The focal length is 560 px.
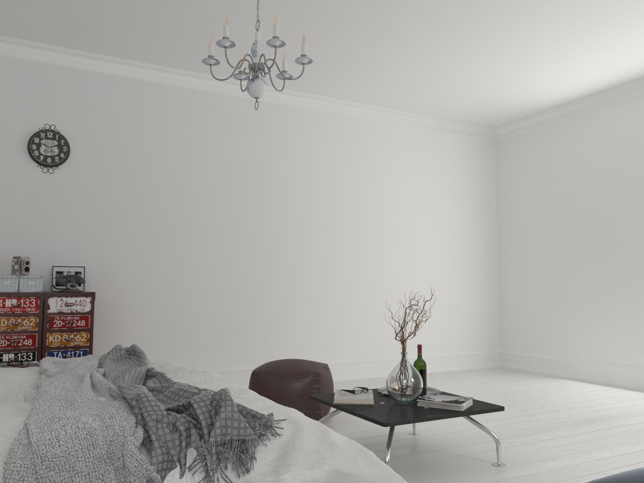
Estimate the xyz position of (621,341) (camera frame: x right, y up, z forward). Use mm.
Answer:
(3019, -1004, 5619)

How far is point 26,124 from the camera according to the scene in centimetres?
469

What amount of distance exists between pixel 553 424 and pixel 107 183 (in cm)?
412

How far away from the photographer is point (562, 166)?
6.33 metres

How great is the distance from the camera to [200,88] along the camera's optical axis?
5417mm

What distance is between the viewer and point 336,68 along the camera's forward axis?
206 inches

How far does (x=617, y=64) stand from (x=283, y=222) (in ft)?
11.4

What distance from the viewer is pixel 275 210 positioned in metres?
5.71

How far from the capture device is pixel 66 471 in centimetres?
147

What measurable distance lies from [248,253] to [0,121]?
240 centimetres

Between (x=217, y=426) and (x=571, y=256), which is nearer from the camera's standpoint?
(x=217, y=426)

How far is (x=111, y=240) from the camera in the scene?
16.2 feet

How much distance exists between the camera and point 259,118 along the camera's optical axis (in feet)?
18.7

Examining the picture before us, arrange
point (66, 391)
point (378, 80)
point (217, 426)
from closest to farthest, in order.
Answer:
point (217, 426), point (66, 391), point (378, 80)

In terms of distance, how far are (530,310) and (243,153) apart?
3.84 m

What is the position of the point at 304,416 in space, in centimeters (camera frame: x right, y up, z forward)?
(-7, -64, 204)

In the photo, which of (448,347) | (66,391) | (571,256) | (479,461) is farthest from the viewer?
(448,347)

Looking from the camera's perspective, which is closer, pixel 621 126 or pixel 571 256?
pixel 621 126

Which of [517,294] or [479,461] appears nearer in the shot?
[479,461]

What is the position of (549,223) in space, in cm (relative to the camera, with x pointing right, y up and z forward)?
(264, 21, 645)

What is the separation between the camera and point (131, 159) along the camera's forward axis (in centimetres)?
507

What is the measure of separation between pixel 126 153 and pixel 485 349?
476 cm

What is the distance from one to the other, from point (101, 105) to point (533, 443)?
439cm
